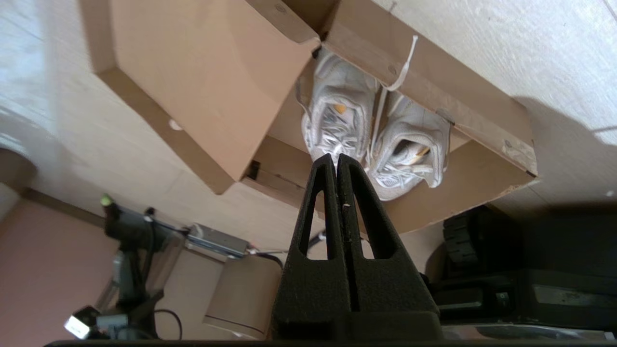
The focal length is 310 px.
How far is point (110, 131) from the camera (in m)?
0.74
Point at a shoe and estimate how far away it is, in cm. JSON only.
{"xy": [399, 166], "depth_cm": 46.2}
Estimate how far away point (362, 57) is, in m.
0.32
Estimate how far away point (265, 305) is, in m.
1.19
